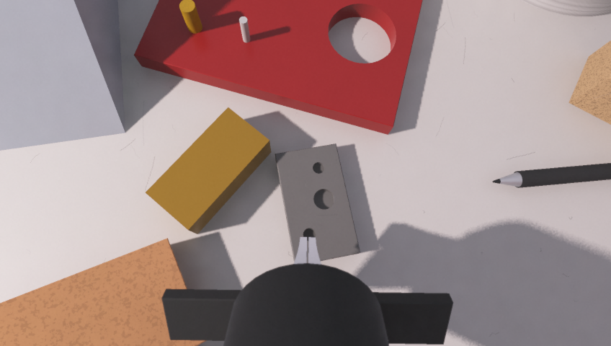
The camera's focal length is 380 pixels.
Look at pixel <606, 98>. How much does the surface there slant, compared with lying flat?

90°

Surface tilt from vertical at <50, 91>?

42°

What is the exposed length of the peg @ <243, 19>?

2 centimeters

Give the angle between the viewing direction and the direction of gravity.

15°

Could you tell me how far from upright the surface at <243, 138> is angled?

90°

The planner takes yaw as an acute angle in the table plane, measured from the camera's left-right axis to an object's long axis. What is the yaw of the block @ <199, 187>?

51°

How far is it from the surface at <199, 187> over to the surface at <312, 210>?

7 centimeters

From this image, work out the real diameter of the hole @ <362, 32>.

5 centimeters

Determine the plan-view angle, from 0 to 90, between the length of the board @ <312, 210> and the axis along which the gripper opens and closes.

78°

